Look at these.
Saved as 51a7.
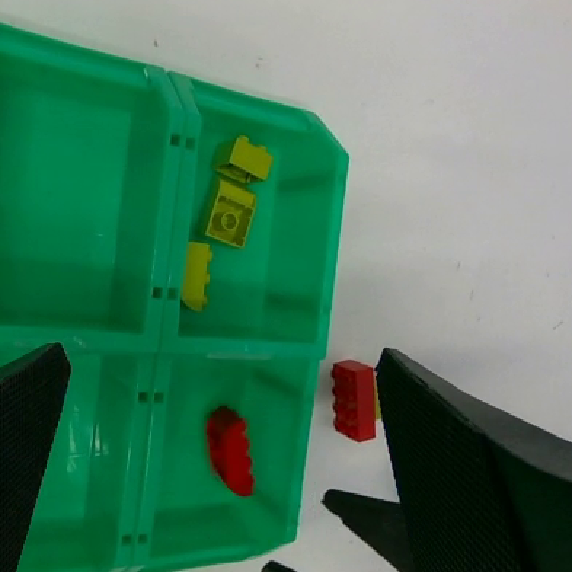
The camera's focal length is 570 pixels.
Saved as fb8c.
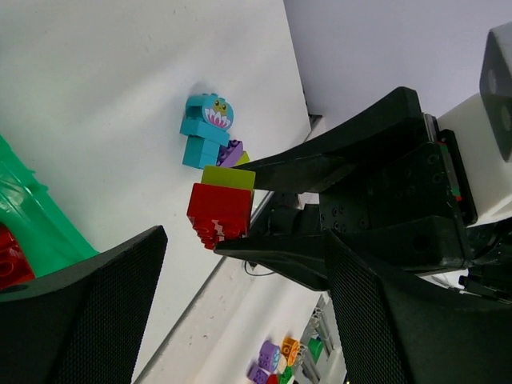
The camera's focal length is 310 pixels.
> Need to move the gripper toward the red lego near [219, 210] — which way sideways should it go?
Left.
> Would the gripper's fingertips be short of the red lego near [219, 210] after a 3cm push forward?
No.
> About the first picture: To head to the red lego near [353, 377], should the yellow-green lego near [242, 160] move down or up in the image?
Down.
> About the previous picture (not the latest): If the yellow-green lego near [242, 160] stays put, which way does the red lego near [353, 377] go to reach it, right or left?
Left.
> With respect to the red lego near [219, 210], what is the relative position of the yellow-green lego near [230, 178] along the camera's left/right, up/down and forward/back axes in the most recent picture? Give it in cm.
0.4cm right; 1.8cm up; 2.1cm forward.
